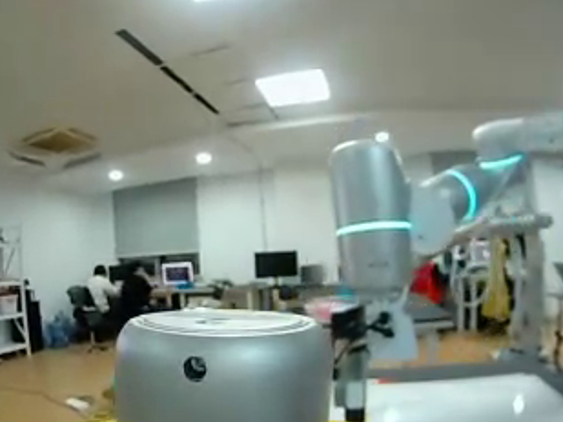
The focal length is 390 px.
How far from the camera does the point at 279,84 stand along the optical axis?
11.091 feet

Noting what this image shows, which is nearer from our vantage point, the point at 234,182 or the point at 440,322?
the point at 440,322

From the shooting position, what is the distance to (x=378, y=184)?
1.553ft

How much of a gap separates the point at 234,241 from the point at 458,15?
399.6 centimetres

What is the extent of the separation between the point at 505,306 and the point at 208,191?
165.34 inches

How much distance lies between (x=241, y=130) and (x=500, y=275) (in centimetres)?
342.0

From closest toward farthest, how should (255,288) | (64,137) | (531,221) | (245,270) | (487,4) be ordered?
1. (531,221)
2. (487,4)
3. (64,137)
4. (255,288)
5. (245,270)

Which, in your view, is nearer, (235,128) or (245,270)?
(235,128)

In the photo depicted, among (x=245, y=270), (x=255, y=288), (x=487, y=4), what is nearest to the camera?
(x=487, y=4)

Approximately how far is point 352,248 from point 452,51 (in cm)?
307.9

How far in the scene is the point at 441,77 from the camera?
3.297 meters

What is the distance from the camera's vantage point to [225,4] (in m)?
2.201

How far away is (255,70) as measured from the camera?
3.105 metres

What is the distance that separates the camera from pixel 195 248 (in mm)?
5358

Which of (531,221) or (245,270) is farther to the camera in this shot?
(245,270)

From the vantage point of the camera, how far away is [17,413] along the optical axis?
203.0 centimetres

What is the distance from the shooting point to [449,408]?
56.8 centimetres

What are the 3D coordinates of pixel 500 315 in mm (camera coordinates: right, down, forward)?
(2572, 1107, 3846)

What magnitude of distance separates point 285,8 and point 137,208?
4183 mm

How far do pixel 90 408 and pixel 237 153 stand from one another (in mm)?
3552

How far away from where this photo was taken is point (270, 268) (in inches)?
183.84

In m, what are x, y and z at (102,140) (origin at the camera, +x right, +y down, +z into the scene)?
(-2.041, -0.867, 4.111)

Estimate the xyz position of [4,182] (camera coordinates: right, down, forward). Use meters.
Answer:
(-3.635, -0.493, 4.180)
